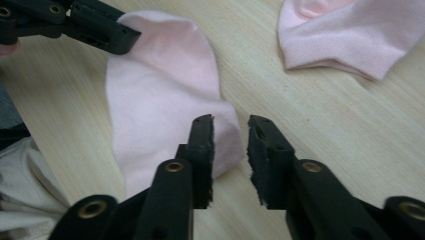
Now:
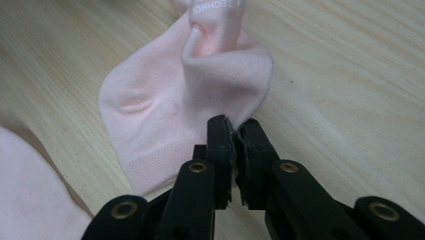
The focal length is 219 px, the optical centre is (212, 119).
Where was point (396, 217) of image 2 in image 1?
on the gripper
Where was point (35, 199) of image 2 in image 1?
hidden
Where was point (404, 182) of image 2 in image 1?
out of view
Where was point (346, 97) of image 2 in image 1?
out of view
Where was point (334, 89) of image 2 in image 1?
out of view
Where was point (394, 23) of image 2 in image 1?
out of view
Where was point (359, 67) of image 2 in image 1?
out of view
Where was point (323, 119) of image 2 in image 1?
out of view
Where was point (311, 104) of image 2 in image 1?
out of view
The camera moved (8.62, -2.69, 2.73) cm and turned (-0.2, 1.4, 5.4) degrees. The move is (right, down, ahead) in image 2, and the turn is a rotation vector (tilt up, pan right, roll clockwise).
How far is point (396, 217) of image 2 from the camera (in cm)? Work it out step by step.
In image 1: it moves with the camera, so can't triangulate
Depth ≈ 5.1 cm
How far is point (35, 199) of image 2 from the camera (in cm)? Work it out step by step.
In image 1: hidden, so can't triangulate
Depth ≈ 12.2 cm
